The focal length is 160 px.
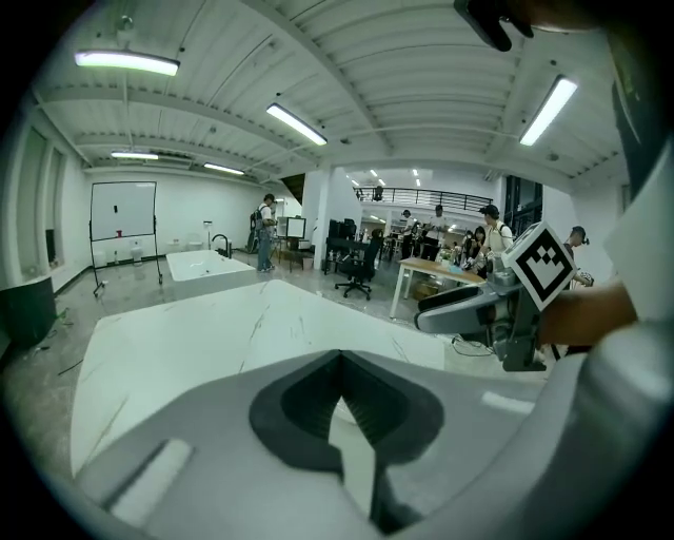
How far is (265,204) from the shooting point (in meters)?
3.17

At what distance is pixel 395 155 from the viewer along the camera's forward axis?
2.74 meters

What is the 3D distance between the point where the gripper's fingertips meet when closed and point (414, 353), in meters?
0.32

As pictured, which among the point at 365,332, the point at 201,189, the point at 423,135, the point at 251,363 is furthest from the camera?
the point at 201,189

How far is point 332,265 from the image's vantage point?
4.18 meters

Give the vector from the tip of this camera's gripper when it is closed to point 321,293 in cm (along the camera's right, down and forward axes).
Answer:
(-29.0, 34.9, 255.8)

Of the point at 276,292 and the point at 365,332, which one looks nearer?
the point at 365,332

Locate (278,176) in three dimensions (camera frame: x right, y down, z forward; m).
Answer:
(-1.917, -3.004, 4.494)

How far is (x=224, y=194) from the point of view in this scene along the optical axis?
4419 mm

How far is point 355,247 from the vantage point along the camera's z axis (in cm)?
316.8

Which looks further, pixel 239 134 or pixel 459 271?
pixel 239 134

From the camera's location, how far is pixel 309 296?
59.2cm

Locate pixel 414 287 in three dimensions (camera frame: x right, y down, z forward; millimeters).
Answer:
(1508, 343, 2960)

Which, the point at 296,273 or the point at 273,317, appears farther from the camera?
the point at 296,273

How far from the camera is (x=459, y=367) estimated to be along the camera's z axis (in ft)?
3.95

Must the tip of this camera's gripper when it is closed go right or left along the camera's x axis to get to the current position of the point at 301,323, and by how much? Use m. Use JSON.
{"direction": "left", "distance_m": 0.109}

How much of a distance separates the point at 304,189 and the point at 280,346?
4827mm

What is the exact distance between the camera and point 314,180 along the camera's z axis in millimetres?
4204

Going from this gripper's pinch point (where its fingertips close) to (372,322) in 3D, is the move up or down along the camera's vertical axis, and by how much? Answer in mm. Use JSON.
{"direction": "down", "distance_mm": 105}

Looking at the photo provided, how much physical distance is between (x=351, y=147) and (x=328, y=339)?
12.733 feet

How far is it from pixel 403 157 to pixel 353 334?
3.57 metres

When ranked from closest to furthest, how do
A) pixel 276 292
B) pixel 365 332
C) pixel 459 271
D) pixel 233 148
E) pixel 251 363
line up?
pixel 251 363, pixel 365 332, pixel 276 292, pixel 459 271, pixel 233 148

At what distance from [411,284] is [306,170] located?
4018mm

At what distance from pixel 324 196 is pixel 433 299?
4043 mm

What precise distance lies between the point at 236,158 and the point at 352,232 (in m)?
3.92

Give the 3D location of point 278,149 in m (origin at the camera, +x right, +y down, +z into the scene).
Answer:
(-1.467, -2.973, 3.212)

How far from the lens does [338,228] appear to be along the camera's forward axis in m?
4.71
